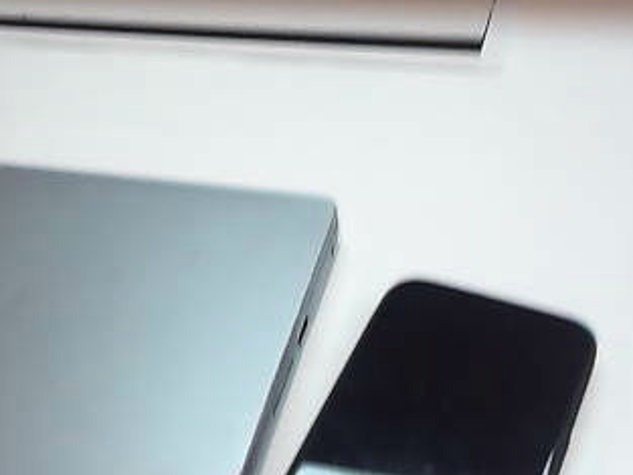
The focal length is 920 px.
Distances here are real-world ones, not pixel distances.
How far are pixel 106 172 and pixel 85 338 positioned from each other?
0.328 ft

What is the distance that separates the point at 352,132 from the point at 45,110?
0.570 ft

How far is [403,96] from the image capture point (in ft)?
1.546

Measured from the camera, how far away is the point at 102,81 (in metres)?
0.513

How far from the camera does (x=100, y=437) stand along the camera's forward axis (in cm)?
31.8

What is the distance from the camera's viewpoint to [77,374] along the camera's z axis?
340mm

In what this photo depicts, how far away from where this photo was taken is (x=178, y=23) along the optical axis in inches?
21.56

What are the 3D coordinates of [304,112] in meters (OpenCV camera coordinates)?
(-0.006, -0.064, 0.471)

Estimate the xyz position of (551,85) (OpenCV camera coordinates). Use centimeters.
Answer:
(11.4, -7.4, 46.3)

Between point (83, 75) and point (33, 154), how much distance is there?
70mm

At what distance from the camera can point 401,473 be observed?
1.007ft

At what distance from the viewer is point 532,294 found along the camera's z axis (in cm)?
37.0

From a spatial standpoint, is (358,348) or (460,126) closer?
(358,348)

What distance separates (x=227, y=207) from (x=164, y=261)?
3.9 centimetres

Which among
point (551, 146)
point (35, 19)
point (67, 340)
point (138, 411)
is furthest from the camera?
point (35, 19)

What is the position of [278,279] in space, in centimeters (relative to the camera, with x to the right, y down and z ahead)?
(-1.5, 1.7, 36.4)

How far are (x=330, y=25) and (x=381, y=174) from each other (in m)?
0.133

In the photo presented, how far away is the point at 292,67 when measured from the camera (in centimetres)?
50.0

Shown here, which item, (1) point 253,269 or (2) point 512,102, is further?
(2) point 512,102

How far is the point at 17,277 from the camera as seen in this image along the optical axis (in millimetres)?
380

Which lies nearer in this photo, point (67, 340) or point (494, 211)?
point (67, 340)

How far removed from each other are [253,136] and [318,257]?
0.114 m

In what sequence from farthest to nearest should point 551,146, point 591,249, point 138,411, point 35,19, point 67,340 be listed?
point 35,19, point 551,146, point 591,249, point 67,340, point 138,411
